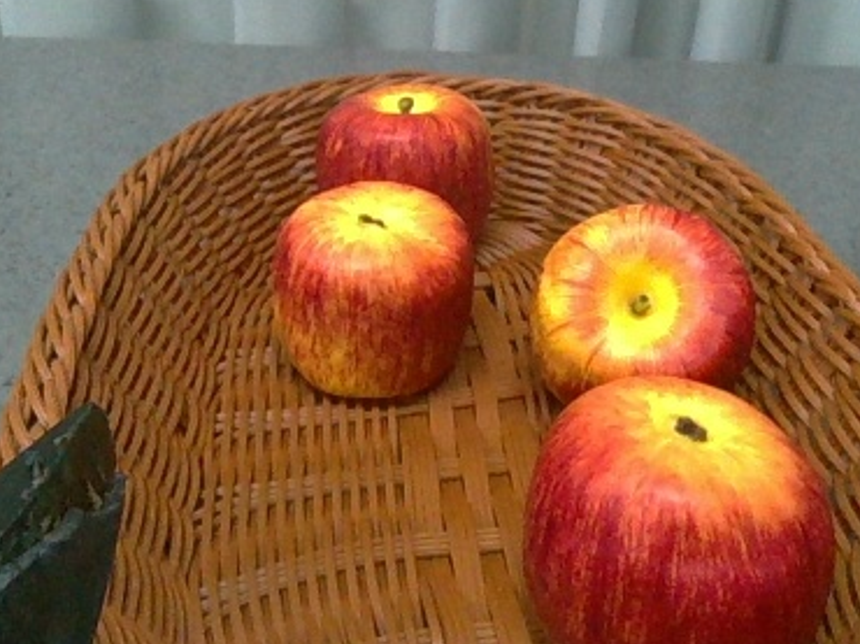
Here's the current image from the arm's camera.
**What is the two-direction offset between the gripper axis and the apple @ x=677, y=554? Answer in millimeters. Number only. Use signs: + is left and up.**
(-47, -83)

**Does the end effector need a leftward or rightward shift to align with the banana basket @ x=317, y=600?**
left

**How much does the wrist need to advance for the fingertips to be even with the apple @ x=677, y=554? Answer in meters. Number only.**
0.050

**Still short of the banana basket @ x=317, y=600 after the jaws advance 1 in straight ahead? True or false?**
True.

